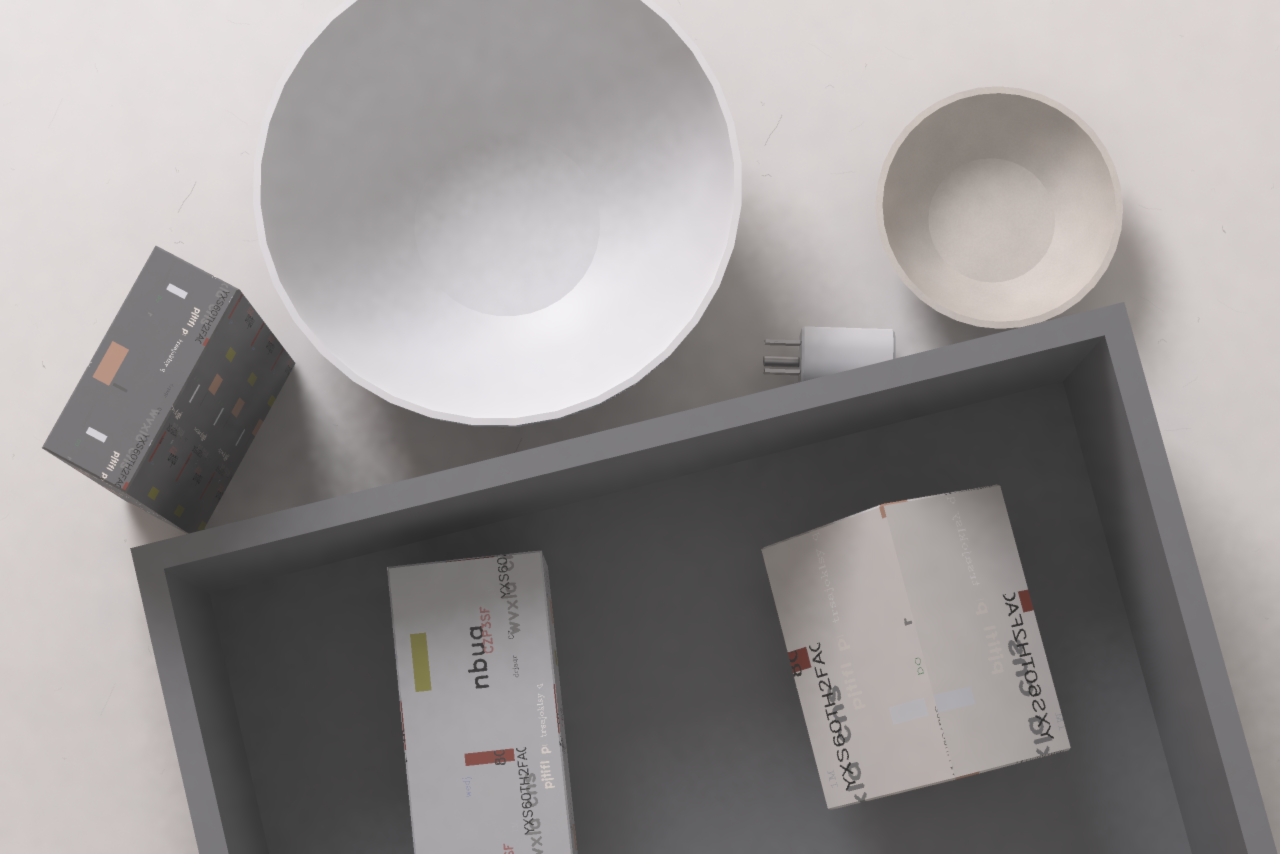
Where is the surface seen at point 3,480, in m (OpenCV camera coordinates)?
(-0.275, 0.023, 1.247)

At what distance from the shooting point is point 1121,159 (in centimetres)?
126.4

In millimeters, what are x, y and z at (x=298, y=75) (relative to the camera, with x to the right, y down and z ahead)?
(-141, -145, 1192)

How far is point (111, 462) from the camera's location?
107.3 centimetres

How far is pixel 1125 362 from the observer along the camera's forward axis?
113.0 centimetres

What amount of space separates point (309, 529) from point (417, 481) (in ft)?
0.150

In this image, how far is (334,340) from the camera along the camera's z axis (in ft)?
3.930

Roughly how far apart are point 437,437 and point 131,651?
0.523 feet

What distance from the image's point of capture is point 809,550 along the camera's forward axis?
1175mm

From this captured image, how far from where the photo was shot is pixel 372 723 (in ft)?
4.030

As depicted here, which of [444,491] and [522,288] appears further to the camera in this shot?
[522,288]

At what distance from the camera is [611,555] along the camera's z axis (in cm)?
123.8

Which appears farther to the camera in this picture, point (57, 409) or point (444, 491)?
point (57, 409)

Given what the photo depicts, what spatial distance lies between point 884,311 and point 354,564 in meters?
0.254

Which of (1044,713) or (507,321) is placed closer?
(1044,713)

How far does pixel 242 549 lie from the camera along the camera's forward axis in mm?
1123

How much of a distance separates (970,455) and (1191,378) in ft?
0.336
